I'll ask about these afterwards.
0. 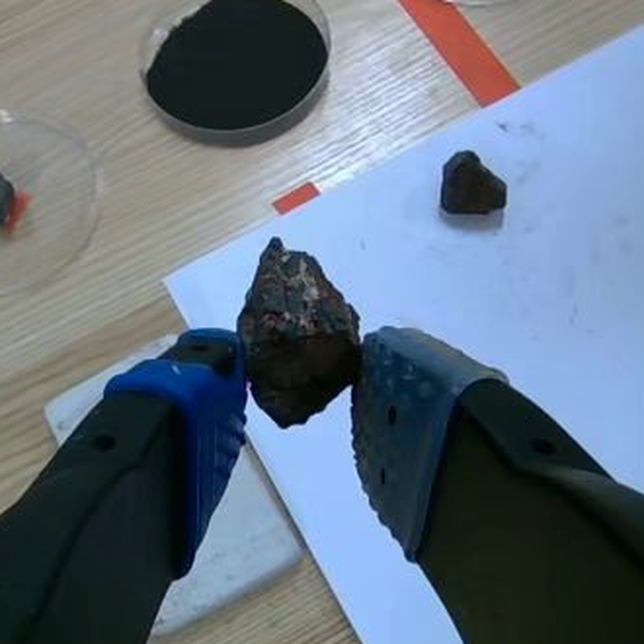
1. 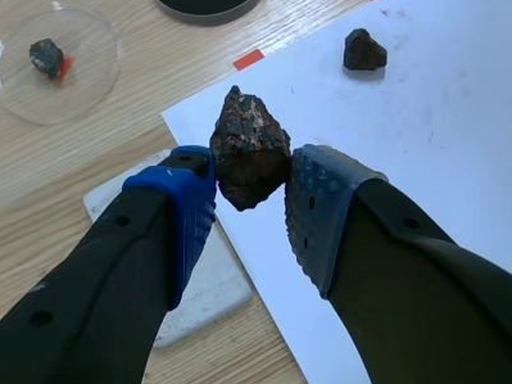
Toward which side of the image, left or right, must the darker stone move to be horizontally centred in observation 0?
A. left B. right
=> A
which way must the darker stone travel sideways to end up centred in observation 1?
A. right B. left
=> B
